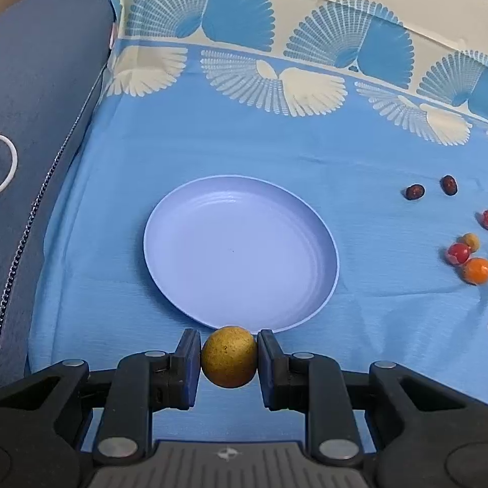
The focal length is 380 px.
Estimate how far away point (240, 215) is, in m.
0.421
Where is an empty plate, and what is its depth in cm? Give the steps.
Pixel: (241, 259)
Edge pixels: (143, 244), (338, 262)
Size in the image = sqrt((338 - 143)^2 + (262 - 244)^2) = 196 px
Physical size ≈ 20.0 cm
Depth = focal length * physical size / size in the image = 380 * 20.0 / 196 = 38.8 cm
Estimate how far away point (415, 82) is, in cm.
67.2
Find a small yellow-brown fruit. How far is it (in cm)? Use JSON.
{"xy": [229, 356], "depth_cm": 12.6}
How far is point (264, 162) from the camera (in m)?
0.500
